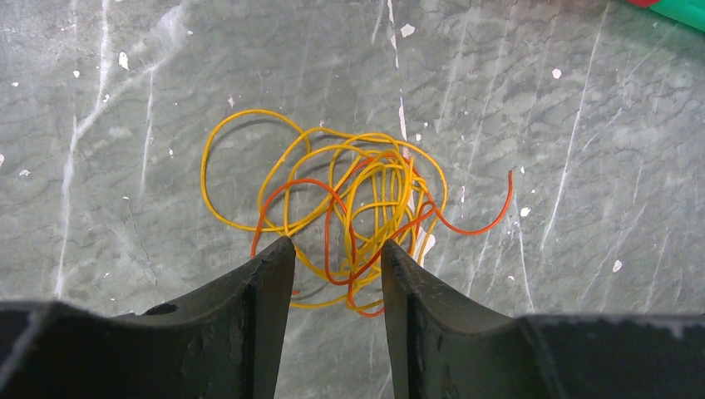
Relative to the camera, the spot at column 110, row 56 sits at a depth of 16.0 centimetres.
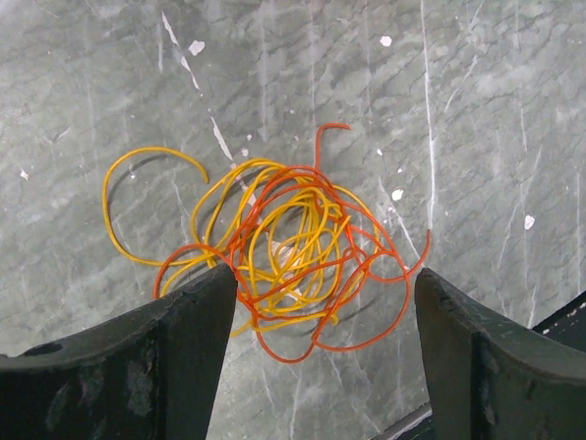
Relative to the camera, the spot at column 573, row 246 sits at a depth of 29.6 centimetres.
